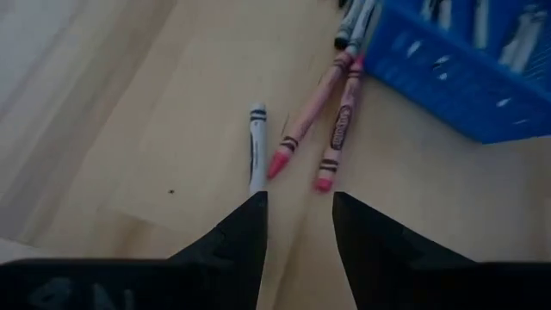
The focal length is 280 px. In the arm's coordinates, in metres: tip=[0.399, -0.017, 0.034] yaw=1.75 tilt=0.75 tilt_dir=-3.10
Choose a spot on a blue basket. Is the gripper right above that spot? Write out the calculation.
Blue basket: pixel (466, 70)
Where the gripper would land: (289, 221)
Gap right in the image ≈ 0.076 m
Gap up in the image ≈ 0.060 m
Image right, in the arm's axes = (cos(yaw), sin(yaw)) = (cos(1.75), sin(1.75)) = (-0.178, 0.984)
Image up, in the arm's axes = (-sin(yaw), cos(yaw)) = (-0.984, -0.178)
Move = gap right × image right + gap up × image up = 0.076 × (-0.178, 0.984) + 0.060 × (-0.984, -0.178) = (-0.073, 0.064) m
New position = tip + move = (0.399, -0.017) + (-0.073, 0.064) = (0.326, 0.047) m
Length of the move = √((-0.073)² + 0.064²) = 0.097 m
Lined up (within 0.02 m)? 0.097 ≥ 0.02, so no
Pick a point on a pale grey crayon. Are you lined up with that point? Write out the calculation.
Pale grey crayon: pixel (256, 147)
Where the gripper would land: (289, 221)
Gap right in the image ≈ -0.018 m
Gap up in the image ≈ 0.038 m
Image right, in the arm's axes = (cos(yaw), sin(yaw)) = (cos(1.75), sin(1.75)) = (-0.178, 0.984)
Image up, in the arm's axes = (-sin(yaw), cos(yaw)) = (-0.984, -0.178)
Move = gap right × image right + gap up × image up = -0.018 × (-0.178, 0.984) + 0.038 × (-0.984, -0.178) = (-0.034, -0.024) m
New position = tip + move = (0.399, -0.017) + (-0.034, -0.024) = (0.365, -0.041) m
Length of the move = √((-0.034)² + (-0.024)²) = 0.042 m
Lined up (within 0.02 m)? 0.042 ≥ 0.02, so no
